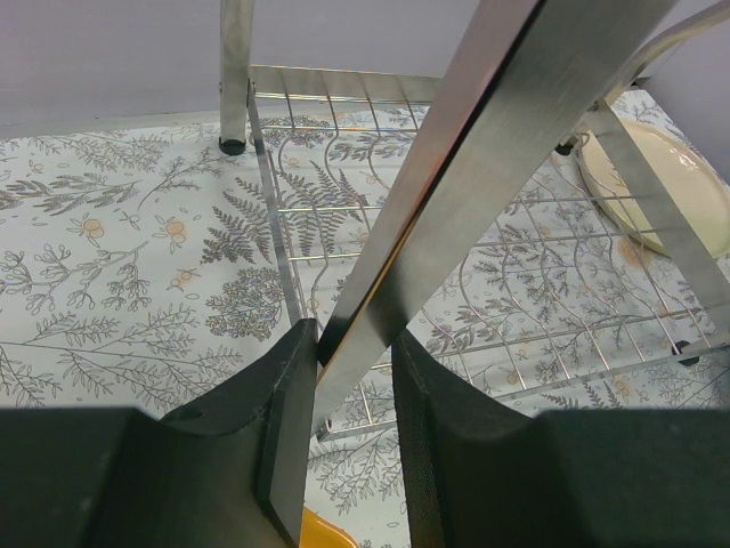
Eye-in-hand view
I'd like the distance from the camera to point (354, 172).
42 centimetres
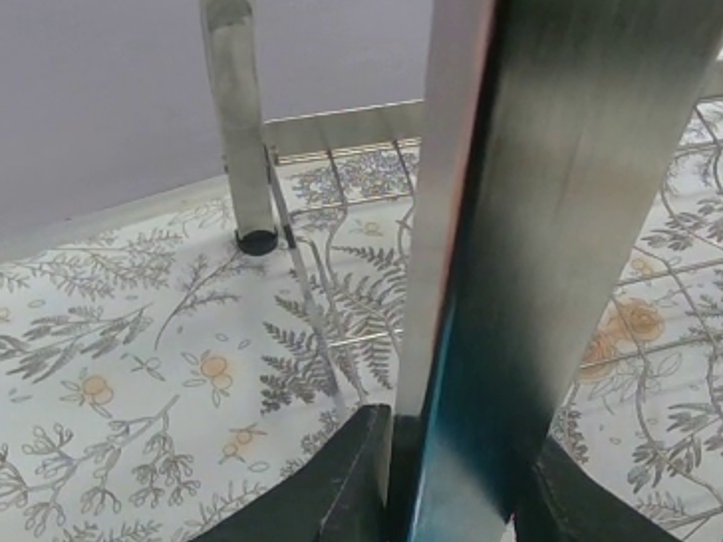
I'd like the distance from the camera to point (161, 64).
43 centimetres
